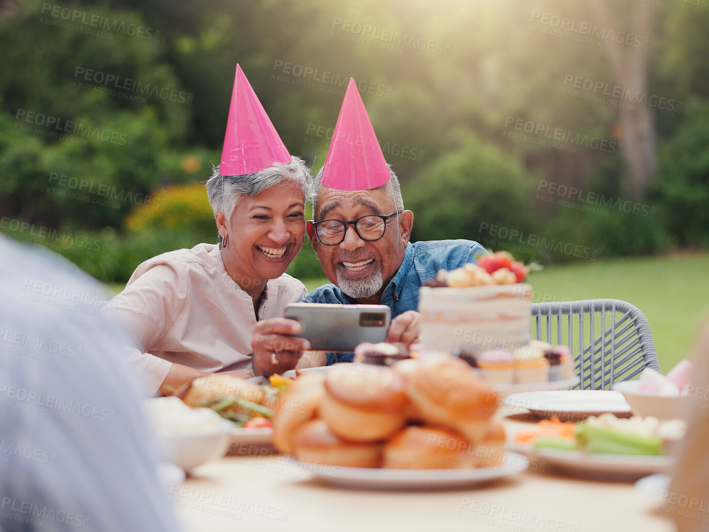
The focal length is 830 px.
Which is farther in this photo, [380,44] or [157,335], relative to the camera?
[380,44]

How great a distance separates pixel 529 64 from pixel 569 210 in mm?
2993

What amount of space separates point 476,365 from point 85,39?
1541 cm

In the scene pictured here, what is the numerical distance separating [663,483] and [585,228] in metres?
14.6

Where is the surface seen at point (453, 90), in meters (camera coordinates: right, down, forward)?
(2.09, -3.72, 17.70)

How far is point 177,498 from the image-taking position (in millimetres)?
1527

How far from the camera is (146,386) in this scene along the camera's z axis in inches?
106

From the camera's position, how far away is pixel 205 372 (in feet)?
10.0

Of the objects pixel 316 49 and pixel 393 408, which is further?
pixel 316 49

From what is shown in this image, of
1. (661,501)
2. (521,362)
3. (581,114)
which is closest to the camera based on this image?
(661,501)

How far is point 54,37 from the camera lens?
15.6 meters

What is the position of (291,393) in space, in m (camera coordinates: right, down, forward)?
(-0.13, 0.26, 1.73)

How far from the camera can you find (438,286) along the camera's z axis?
2255 mm

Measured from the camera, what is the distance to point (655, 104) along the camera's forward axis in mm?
17992

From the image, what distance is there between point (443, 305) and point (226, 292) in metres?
1.39

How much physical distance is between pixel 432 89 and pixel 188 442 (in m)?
17.4

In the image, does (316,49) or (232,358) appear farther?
(316,49)

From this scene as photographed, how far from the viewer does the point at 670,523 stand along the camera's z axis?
4.30 feet

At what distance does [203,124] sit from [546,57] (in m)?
7.58

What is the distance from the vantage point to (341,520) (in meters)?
1.37

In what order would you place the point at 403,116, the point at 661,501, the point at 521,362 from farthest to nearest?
the point at 403,116
the point at 521,362
the point at 661,501

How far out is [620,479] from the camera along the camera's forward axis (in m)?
1.61

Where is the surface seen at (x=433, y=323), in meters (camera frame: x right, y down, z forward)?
(0.20, 0.15, 2.12)
